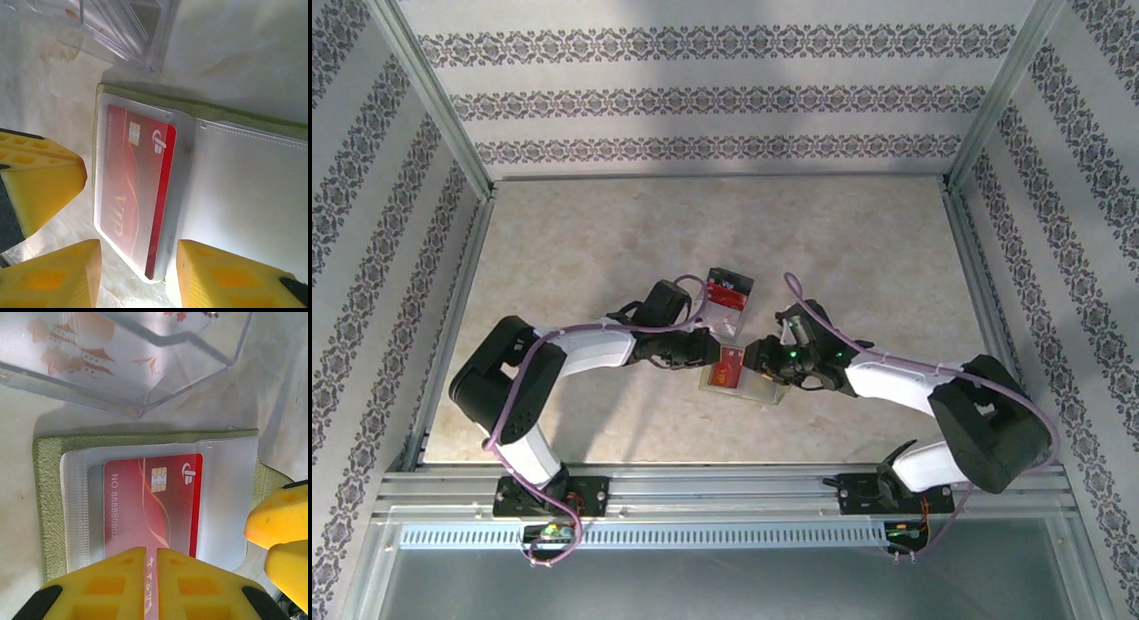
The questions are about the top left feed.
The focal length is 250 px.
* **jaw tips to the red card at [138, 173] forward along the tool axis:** 1.7 inches
